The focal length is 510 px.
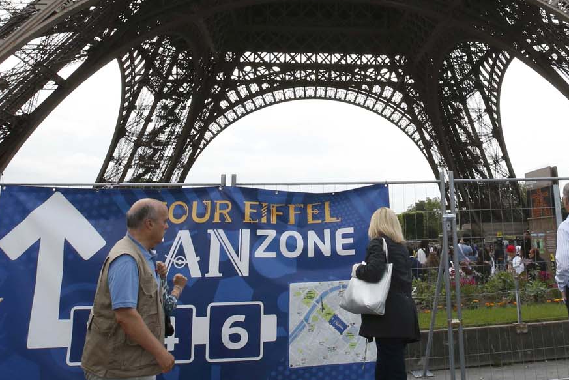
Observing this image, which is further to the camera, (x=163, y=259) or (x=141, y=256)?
(x=163, y=259)

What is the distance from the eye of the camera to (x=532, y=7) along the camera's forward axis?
1681 centimetres

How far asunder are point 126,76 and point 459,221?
20.0 meters

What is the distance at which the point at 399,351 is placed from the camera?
3356 millimetres

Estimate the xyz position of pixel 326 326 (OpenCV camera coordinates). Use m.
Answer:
(0.35, 1.16, 4.34)

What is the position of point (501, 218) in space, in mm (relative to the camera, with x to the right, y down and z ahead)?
(2144, 276, 5170)

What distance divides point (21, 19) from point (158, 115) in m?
12.3

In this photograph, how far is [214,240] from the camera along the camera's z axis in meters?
4.22

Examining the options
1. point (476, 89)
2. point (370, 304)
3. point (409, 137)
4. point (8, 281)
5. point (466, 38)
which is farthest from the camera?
point (409, 137)

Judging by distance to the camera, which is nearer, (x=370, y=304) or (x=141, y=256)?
(x=141, y=256)

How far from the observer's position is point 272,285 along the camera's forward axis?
4270 mm

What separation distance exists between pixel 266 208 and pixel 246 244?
358 mm

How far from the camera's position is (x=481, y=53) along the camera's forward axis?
25.3 m

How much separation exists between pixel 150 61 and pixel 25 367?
68.0ft

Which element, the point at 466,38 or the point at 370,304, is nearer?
the point at 370,304

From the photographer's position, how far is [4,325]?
3.81m

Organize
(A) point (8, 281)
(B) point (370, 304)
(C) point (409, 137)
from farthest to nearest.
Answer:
(C) point (409, 137) > (A) point (8, 281) > (B) point (370, 304)

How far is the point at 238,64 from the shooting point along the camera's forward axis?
27268 mm

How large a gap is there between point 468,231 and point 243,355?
275 centimetres

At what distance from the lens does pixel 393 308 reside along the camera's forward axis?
3334mm

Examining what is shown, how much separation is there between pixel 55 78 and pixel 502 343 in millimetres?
14370

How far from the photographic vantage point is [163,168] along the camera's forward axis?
2618 cm

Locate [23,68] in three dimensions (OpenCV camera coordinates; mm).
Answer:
(-7518, -3510, 14040)
